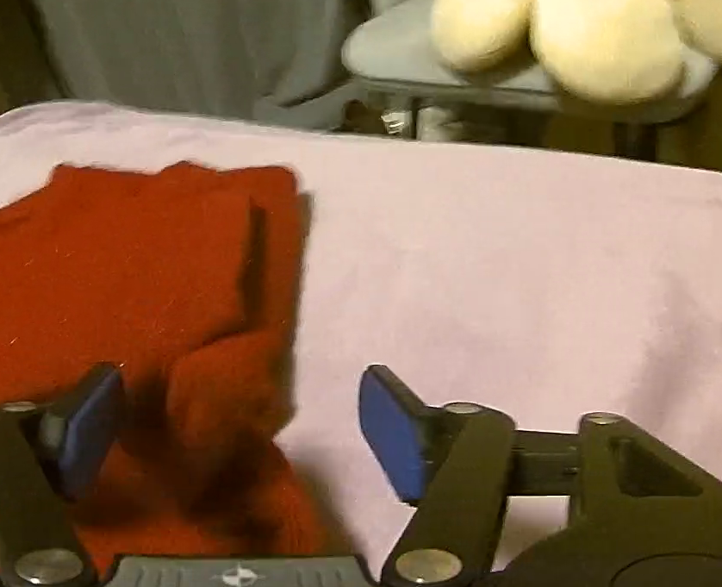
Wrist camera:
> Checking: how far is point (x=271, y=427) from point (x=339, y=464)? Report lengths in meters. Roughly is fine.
0.04
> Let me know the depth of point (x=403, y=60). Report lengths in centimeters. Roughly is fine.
72
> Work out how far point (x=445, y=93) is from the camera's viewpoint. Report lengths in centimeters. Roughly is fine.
69
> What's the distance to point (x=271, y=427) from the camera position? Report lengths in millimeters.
262
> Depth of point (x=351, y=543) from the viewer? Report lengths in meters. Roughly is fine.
0.21
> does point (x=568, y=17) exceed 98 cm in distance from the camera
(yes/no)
No
